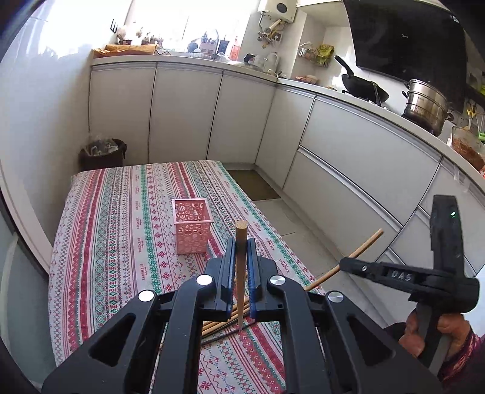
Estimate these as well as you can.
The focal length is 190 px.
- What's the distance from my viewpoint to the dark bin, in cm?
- Roughly 75.7 centimetres.
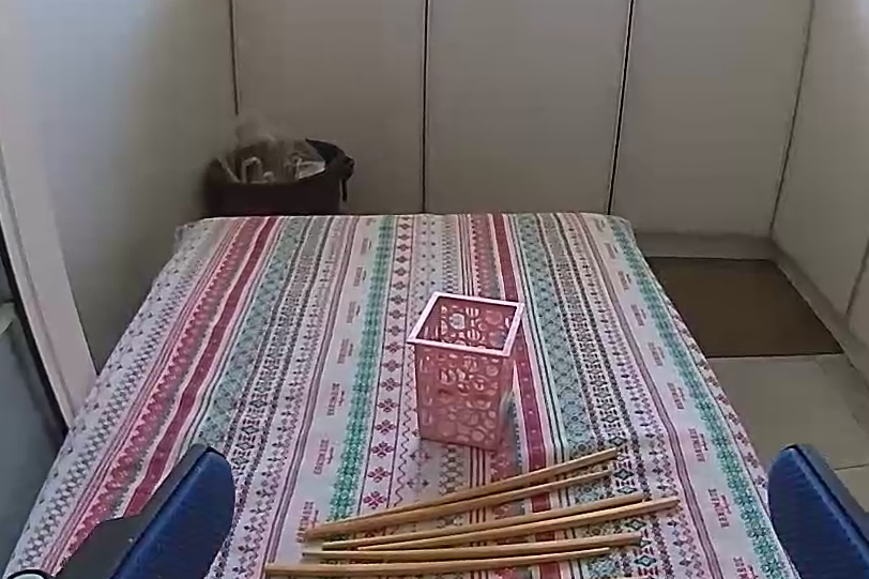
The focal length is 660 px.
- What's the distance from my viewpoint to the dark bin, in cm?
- Roughly 113.9 centimetres.
